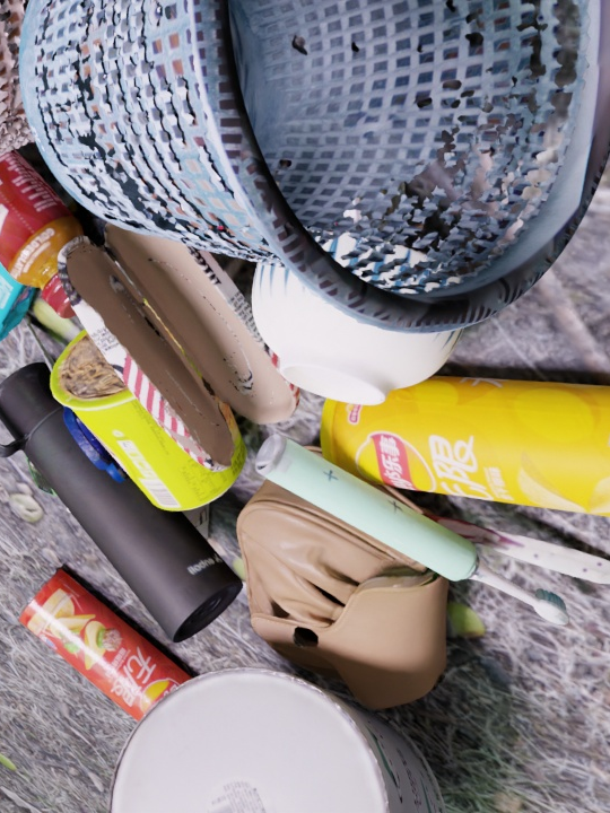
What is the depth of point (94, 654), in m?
1.004
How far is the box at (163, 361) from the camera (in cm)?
60.2
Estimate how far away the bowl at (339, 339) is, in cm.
55.7
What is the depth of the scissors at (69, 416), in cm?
78.9
